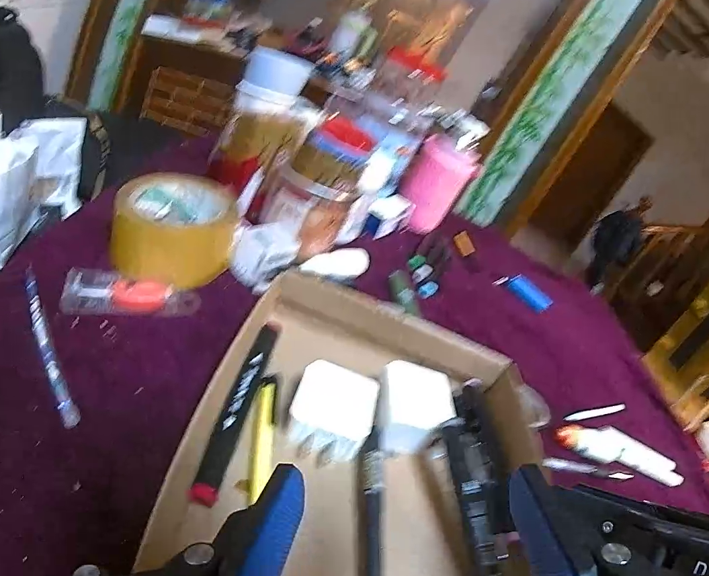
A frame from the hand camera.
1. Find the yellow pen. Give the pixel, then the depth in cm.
(263, 434), 21.6 cm
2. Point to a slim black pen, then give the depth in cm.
(371, 555), 17.2 cm
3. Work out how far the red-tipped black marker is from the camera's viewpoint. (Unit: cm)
Roughly 22.0 cm.
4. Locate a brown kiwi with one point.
I don't see a brown kiwi.
